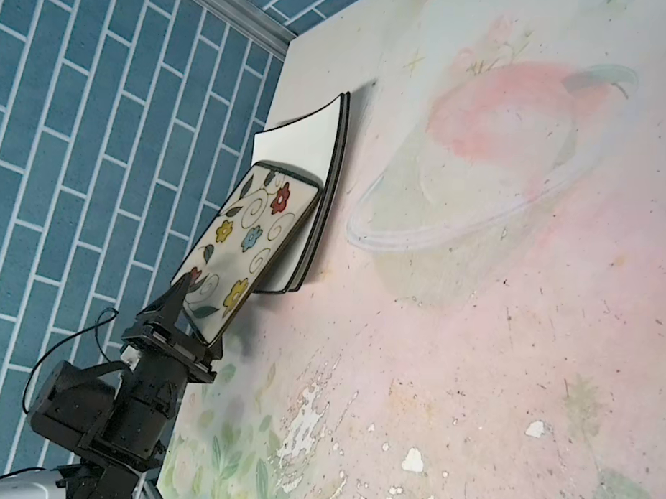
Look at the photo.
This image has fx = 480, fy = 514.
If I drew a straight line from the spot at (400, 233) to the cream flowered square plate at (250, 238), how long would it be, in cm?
20.9 centimetres
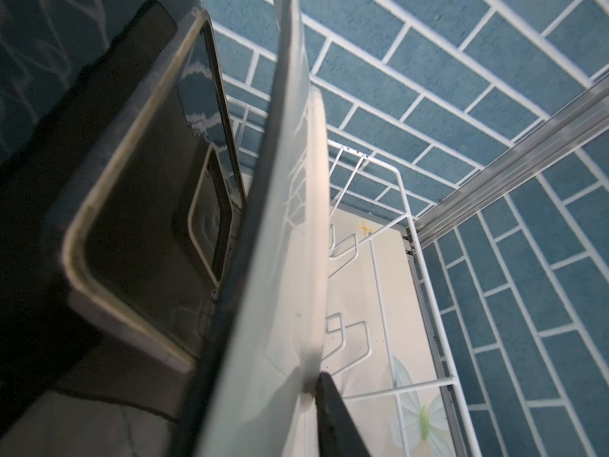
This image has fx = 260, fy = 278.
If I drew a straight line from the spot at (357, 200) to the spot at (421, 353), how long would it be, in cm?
23.7 centimetres
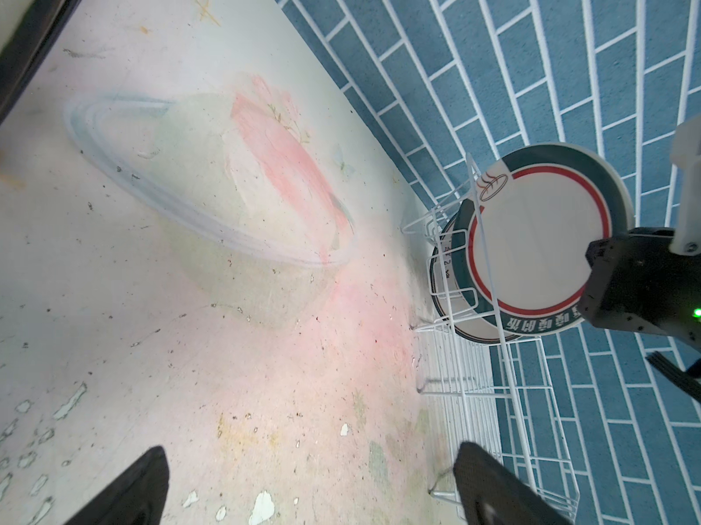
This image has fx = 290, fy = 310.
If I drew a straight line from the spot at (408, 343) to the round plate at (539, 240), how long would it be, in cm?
18.8 centimetres
